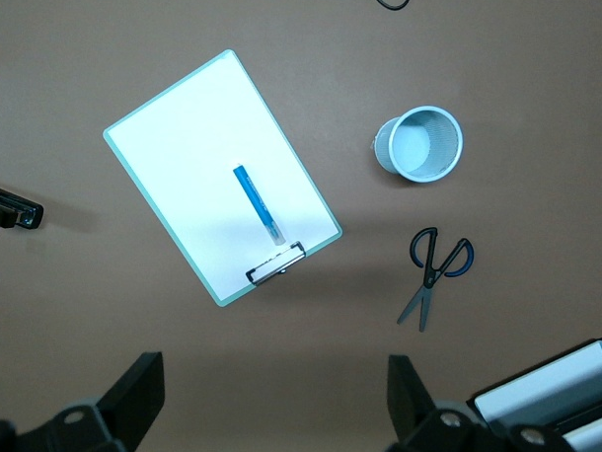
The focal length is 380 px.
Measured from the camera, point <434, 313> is 59.1 centimetres away.
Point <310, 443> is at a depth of 62.5 centimetres.
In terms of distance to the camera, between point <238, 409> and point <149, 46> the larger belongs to point <238, 409>.
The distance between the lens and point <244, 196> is 56.0 centimetres.
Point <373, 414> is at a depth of 61.7 centimetres.
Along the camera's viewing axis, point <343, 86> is 53.9 centimetres out.
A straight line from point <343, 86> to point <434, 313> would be 36.8 centimetres long.
